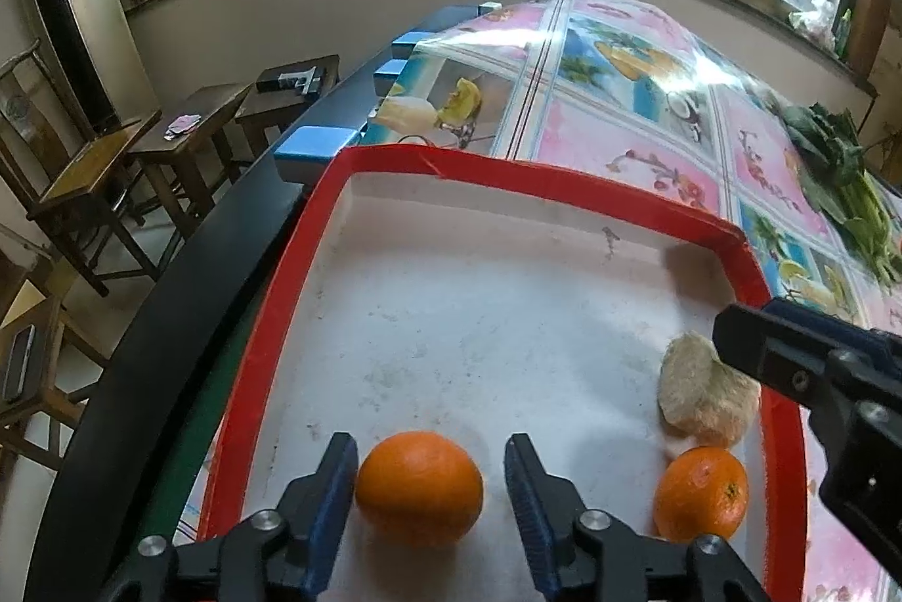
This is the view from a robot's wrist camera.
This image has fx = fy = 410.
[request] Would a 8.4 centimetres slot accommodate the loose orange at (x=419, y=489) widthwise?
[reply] Yes.
